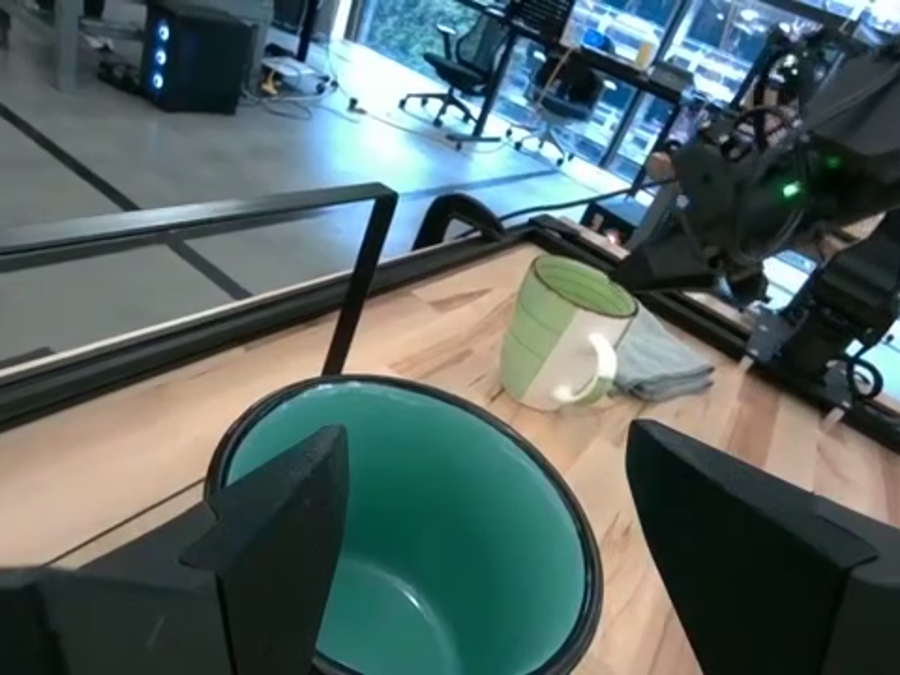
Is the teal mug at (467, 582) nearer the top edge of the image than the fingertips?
No.

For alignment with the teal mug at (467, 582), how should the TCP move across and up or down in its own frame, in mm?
The sideways and vertical offset from the gripper's axis to the teal mug at (467, 582) is 4 millimeters right and 103 millimeters down.

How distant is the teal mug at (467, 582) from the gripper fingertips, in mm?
The separation between the fingertips and the teal mug at (467, 582) measures 133 millimeters.

